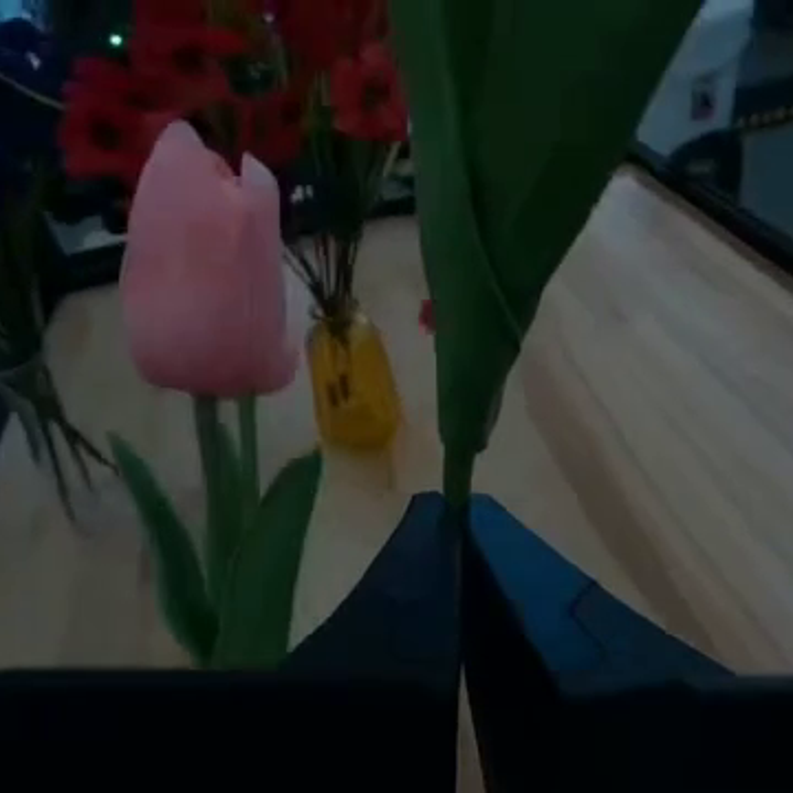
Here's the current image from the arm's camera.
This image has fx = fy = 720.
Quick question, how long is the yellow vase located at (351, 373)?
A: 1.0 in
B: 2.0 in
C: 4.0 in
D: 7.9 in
C: 4.0 in
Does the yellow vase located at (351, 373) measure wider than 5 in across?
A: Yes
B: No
B: No
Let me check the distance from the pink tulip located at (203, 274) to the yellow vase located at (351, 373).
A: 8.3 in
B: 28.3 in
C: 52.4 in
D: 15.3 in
D: 15.3 in
